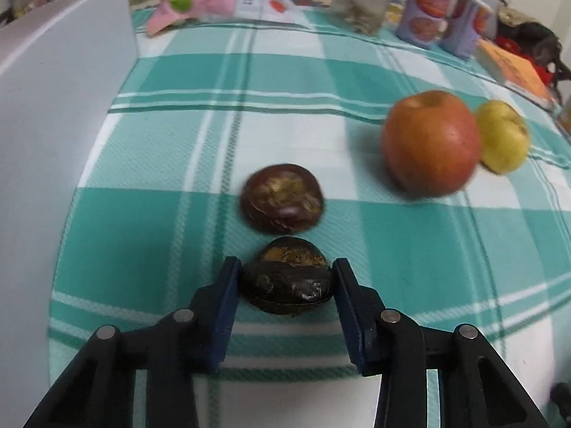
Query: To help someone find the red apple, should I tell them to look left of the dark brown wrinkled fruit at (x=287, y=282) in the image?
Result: no
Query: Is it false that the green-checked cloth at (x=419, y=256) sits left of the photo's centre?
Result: yes
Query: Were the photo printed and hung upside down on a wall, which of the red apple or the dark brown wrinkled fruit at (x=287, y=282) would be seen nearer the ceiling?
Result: the dark brown wrinkled fruit
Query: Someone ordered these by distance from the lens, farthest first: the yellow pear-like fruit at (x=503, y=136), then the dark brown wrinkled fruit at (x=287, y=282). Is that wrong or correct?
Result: correct
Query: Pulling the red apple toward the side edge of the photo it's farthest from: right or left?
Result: left
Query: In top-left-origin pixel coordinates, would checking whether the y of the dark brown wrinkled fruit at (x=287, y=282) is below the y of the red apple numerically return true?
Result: no
